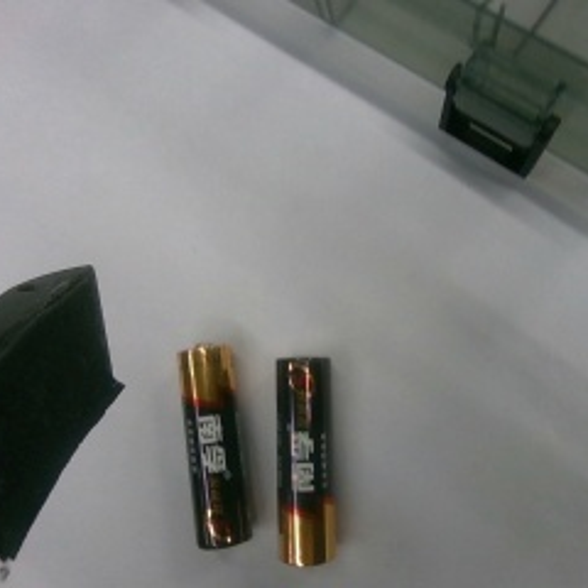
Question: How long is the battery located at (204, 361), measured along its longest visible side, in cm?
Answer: Roughly 5 centimetres.

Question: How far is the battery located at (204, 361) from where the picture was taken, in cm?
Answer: Around 14 centimetres.

